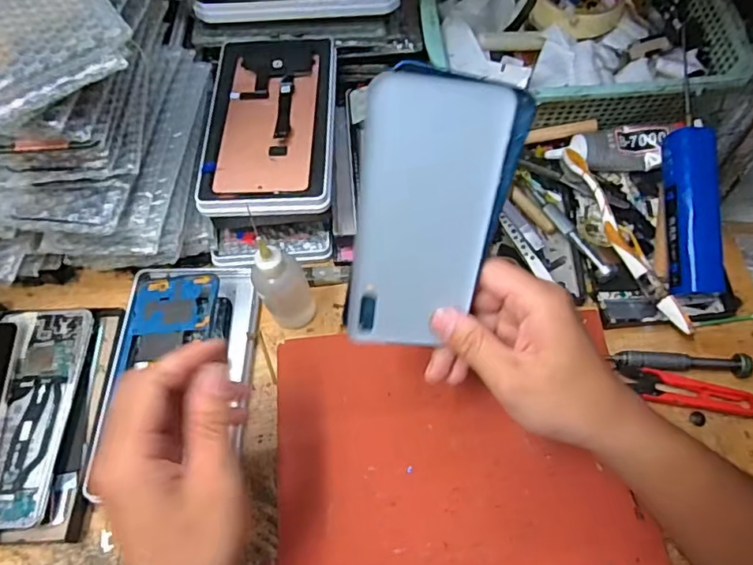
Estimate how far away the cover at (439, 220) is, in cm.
29.9
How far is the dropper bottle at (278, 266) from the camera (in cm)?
38.4
